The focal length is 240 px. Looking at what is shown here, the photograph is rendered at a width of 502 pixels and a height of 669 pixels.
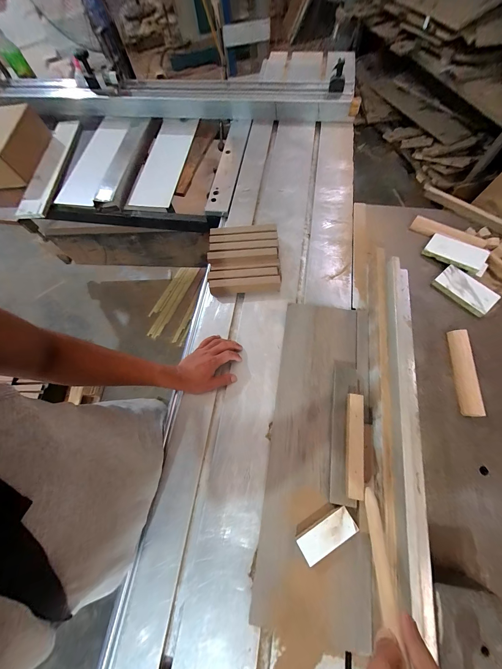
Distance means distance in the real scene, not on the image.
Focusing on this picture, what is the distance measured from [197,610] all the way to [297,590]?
170mm

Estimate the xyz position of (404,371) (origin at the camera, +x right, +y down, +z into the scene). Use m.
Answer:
(0.278, 0.067, 0.439)

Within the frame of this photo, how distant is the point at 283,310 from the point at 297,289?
0.261ft

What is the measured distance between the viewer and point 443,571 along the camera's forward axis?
399 millimetres

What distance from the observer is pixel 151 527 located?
446 mm

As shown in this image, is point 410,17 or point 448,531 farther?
point 410,17

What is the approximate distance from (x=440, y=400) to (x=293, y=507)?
36.6cm

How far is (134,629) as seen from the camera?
15.51 inches

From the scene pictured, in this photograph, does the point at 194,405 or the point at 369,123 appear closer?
the point at 194,405

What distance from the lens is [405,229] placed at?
2.155 ft

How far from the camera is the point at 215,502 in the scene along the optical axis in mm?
457

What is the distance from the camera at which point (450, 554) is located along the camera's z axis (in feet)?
1.338

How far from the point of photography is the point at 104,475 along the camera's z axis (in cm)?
27.3

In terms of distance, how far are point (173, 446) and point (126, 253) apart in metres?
1.284

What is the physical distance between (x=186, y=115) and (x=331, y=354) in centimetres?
104.6

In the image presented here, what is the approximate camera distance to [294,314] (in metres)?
0.578

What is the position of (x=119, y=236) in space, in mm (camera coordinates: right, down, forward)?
(-705, -524, 1299)

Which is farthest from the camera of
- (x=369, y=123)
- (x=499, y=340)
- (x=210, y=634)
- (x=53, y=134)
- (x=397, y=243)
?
(x=369, y=123)

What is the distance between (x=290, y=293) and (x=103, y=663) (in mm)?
749

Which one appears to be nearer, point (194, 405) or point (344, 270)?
point (194, 405)

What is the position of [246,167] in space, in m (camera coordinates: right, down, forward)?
(-0.015, -0.531, 0.769)

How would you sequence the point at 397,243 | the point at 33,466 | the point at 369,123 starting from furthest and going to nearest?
1. the point at 369,123
2. the point at 397,243
3. the point at 33,466

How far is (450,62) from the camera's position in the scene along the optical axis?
4.262 feet
